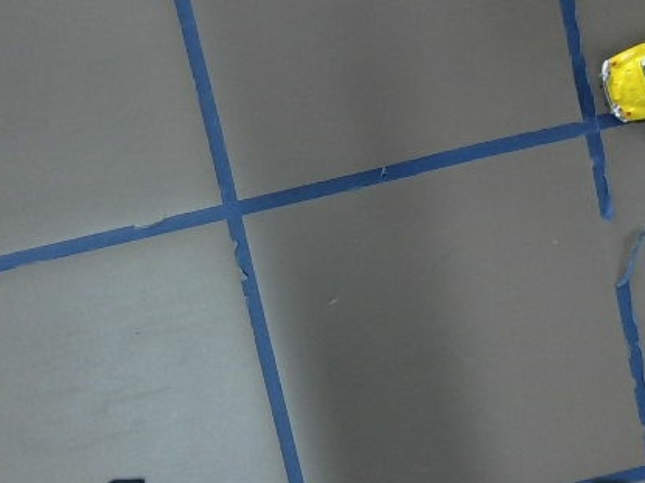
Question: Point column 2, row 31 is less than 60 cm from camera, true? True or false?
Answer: True.

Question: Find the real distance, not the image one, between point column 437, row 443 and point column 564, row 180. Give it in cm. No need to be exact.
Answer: 20 cm.

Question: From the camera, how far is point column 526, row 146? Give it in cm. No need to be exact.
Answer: 48 cm.

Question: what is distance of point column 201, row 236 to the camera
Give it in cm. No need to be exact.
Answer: 47 cm.

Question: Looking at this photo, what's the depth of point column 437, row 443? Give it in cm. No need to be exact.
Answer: 49 cm.

